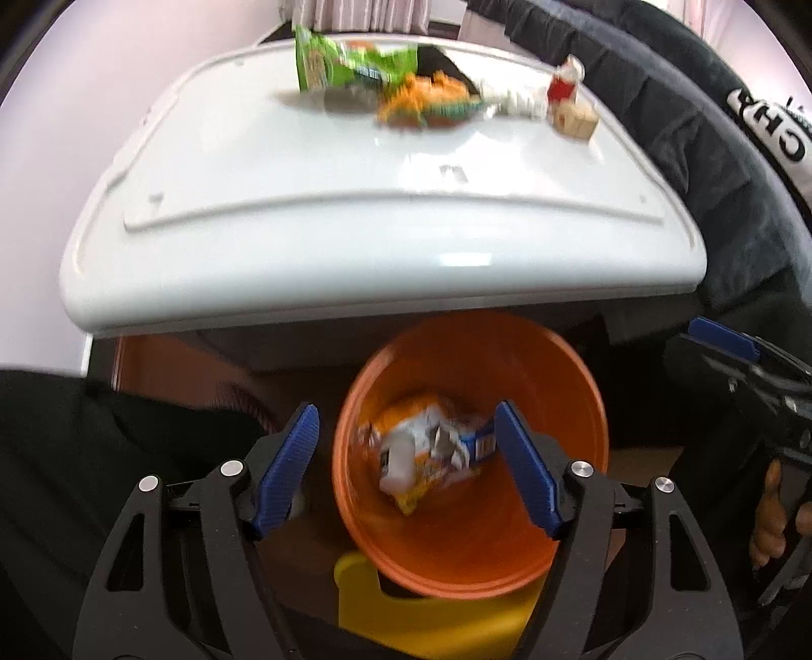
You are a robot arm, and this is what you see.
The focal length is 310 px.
Fingers open to 0.9 inches. Is the white bottle too wide for them?
a: Yes b: No

a

Regarding the picture, is the white bottle down or up from the green snack bag at pixel (331,67)?
a: up b: down

b

What depth direction, closer to the camera or farther from it, takes the white bottle to the green snack bag at pixel (331,67)?
a: farther b: closer

b

